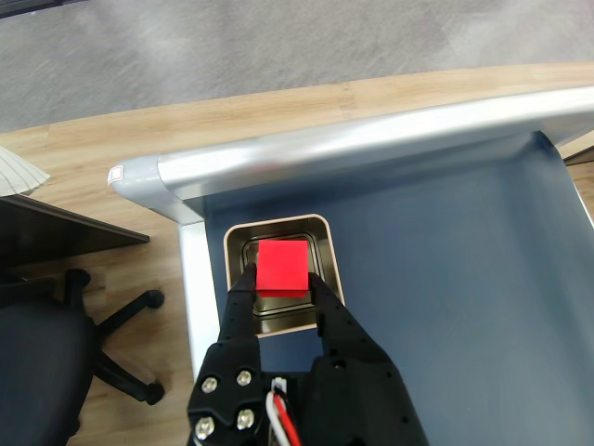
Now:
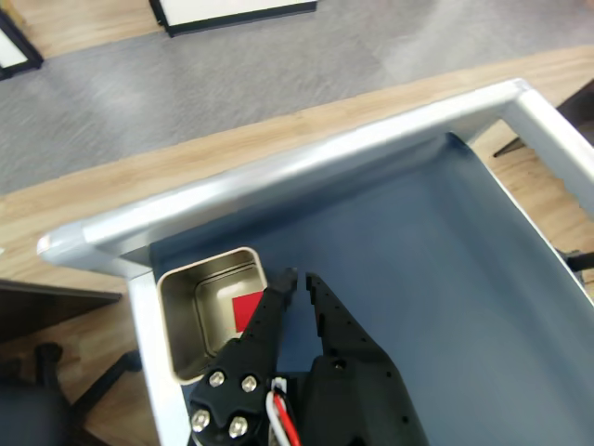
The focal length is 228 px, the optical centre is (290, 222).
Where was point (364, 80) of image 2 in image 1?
[425, 57]
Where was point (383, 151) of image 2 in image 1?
[471, 137]
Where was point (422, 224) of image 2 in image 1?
[485, 225]
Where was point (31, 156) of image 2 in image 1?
[75, 89]
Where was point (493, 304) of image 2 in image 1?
[542, 320]
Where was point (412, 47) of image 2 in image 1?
[487, 28]
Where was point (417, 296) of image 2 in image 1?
[464, 297]
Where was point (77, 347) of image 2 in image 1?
[103, 277]
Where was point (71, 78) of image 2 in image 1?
[119, 13]
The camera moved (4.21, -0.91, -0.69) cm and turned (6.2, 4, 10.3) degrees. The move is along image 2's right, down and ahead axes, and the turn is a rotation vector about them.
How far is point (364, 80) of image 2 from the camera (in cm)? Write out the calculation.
Same point in image 1: (425, 57)
Lens distortion: small
Corrected for the turn = (425, 57) rotated by (-6.2, -4, -10.3) degrees = (370, 79)
Disparity in x = 370 - 364 = 6 px, too small to triangulate
Depth: about 156.0 cm
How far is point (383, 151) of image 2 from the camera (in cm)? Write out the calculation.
Same point in image 1: (471, 137)
Lens distortion: small
Corrected for the turn = (471, 137) rotated by (-6.2, -4, -10.3) degrees = (426, 141)
Disparity in x = 426 - 383 = 43 px
Pixels from centre = 426 - 290 = 136 px
Depth = (focal length * move right - pixels from centre * move ahead) / disparity = (228 * 4.21 - 136 * (-0.69)) / 43 = (959.88 - (-93.84)) / 43 = 1053.72 / 43 = 24.5 cm
